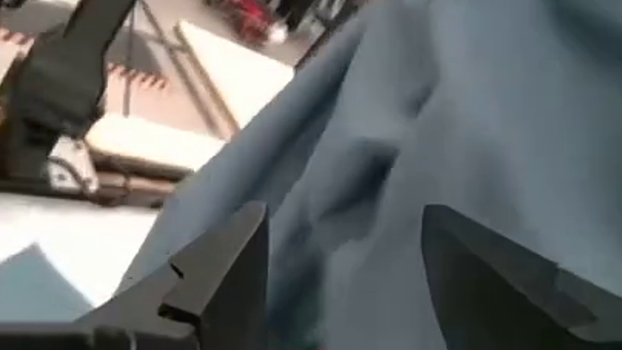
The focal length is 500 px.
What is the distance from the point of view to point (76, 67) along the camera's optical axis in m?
0.446

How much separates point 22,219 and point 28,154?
66mm

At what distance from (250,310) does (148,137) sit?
0.677m

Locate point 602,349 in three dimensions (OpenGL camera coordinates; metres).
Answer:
(0.033, -0.020, -0.059)

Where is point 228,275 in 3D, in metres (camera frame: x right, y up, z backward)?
(-0.012, -0.014, -0.074)

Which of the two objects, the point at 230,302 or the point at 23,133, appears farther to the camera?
the point at 23,133

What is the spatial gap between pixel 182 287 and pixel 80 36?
1.433 feet

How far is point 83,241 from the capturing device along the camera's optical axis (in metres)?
0.535

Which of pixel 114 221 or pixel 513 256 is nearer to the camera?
pixel 513 256

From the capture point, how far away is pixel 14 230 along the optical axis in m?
0.488

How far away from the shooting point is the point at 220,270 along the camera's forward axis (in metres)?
0.075

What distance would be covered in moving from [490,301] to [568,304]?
0.057ft

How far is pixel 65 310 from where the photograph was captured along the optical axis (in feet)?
1.478

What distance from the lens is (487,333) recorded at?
85mm

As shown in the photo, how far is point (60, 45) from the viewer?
1.424 ft

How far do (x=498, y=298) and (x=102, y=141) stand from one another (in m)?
0.641

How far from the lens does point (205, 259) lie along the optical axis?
0.251ft

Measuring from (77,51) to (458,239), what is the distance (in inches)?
17.34

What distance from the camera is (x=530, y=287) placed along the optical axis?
0.073m

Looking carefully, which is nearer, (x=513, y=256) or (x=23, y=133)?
(x=513, y=256)

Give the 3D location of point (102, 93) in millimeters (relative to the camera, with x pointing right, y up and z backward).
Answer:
(-201, 79, -467)
